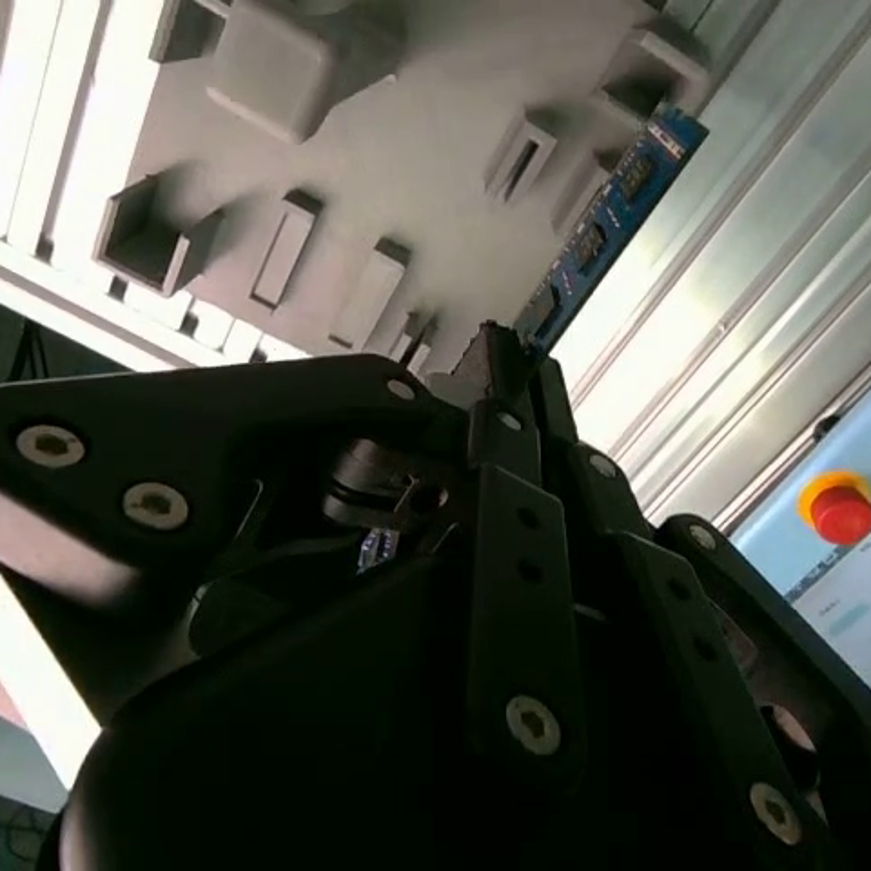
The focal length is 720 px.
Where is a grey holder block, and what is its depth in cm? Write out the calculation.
Position in the image: (155, 254)
Opposite edges: (105, 210), (208, 261)
Size in the image = sqrt((208 - 105)**2 + (261 - 210)**2) = 115 px
Actual size ~ 5.0 cm
Depth = focal length * actual size / size in the image = 720 * 5.0 / 115 = 31.3 cm
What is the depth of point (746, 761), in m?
0.073
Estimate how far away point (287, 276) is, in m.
0.346
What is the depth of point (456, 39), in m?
0.298
